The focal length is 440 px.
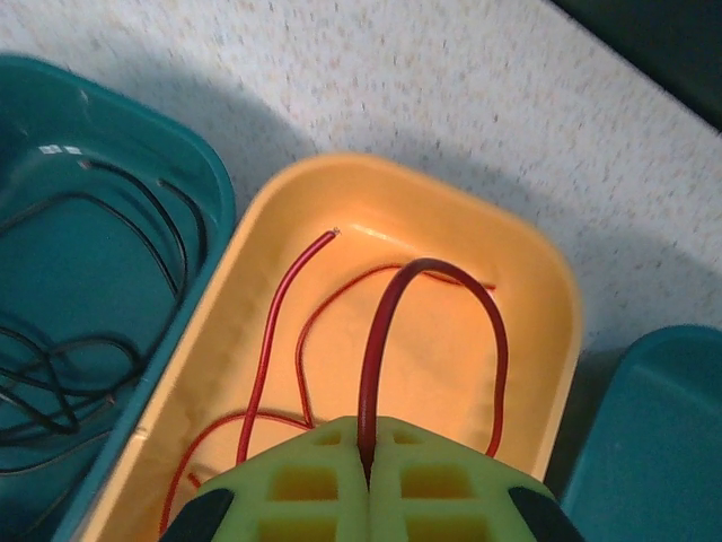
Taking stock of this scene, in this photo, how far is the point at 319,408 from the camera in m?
0.244

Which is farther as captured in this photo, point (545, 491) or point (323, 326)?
point (323, 326)

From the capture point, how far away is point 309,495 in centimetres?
7.2

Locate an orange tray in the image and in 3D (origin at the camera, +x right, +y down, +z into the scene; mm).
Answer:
[553, 283], at (93, 4, 214)

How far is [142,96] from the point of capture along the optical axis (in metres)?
0.275

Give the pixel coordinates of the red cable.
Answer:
(378,340)

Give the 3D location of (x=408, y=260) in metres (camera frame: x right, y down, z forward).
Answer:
(0.028, -0.009, 0.264)

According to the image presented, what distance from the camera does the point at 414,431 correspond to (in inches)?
3.19

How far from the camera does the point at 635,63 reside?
0.319m

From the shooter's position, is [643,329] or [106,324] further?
[643,329]

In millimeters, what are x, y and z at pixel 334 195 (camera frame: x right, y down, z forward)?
(-15, -42, 231)

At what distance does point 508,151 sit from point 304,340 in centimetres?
18.1

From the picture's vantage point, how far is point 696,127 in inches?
12.26

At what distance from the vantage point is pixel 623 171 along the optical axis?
298 millimetres

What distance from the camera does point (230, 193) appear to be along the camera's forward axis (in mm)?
200

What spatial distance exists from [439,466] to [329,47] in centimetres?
29.2

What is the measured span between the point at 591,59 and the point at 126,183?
12.78 inches

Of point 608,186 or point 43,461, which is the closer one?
point 43,461

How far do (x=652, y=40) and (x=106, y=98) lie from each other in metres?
0.342
